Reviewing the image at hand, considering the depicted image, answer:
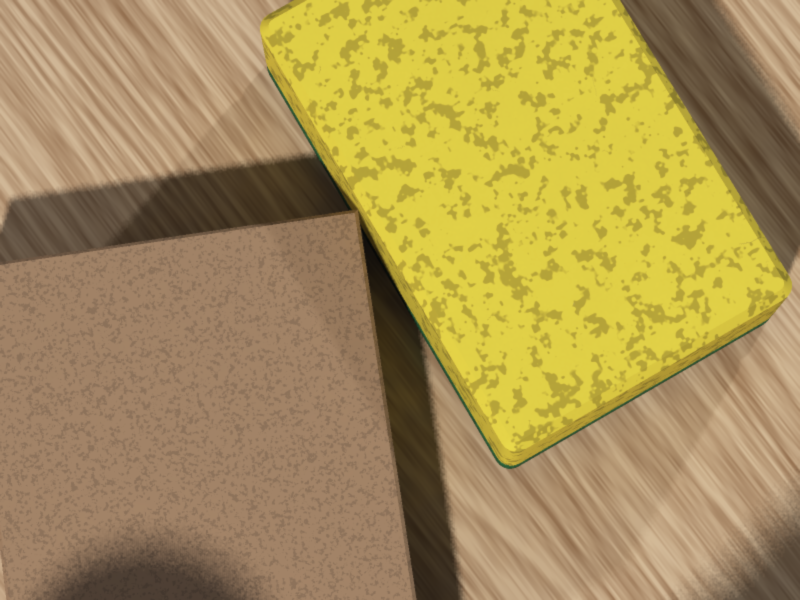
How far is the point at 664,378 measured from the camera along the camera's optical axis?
59.9 cm

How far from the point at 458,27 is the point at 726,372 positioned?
3.96 inches

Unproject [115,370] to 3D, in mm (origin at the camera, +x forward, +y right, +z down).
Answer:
(585, -62, 15)

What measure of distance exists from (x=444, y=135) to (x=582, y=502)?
3.55 inches

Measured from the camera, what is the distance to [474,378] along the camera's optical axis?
0.573m

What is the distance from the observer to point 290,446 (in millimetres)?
582

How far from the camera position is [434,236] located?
578mm

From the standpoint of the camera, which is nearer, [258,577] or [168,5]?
[258,577]

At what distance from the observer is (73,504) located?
580 mm

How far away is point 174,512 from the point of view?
0.580m

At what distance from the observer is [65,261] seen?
589mm

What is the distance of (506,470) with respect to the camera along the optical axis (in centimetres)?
60.6

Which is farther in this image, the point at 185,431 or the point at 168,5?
the point at 168,5

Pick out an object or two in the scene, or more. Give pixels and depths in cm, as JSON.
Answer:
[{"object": "sponge", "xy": [528, 199], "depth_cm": 57.9}]

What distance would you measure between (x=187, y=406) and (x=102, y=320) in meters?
0.027

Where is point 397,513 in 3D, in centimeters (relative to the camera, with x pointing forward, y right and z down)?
(58.0, -0.1, 4.6)

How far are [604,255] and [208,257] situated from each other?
87 mm
